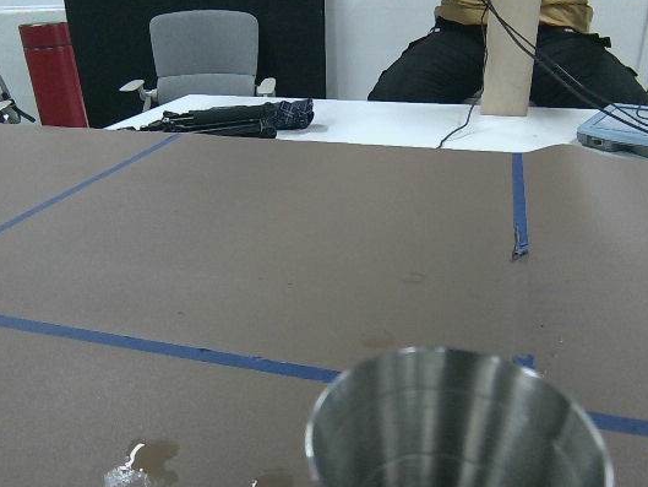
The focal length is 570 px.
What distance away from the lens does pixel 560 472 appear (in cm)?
9.9

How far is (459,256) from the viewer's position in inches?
15.73

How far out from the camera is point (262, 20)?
2321 millimetres

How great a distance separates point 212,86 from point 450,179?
77.09 inches

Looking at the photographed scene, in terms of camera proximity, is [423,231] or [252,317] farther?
[423,231]

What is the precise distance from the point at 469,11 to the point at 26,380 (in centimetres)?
149.4

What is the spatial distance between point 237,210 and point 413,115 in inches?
30.80

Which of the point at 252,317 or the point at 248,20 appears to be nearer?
the point at 252,317

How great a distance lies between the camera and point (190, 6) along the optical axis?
2341 mm

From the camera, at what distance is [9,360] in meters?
0.308

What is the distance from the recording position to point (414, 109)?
124.1 centimetres

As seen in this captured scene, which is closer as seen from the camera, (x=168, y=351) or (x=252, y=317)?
(x=168, y=351)

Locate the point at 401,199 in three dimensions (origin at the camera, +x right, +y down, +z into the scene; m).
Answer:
(0.068, -0.039, 0.499)

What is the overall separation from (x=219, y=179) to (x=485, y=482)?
0.476 meters

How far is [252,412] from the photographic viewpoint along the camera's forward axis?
0.266m

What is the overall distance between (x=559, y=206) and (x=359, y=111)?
0.820 m

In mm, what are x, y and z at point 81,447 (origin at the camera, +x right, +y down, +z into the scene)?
(-106, 89, 250)

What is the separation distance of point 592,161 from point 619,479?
1.347 feet

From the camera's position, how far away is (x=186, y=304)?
1.160ft

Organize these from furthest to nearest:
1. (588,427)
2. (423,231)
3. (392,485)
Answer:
1. (423,231)
2. (392,485)
3. (588,427)

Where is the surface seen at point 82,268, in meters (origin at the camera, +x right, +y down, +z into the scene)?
(-0.169, 0.017, 0.401)

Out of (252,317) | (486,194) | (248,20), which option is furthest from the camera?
(248,20)

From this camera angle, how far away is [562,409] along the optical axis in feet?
0.326
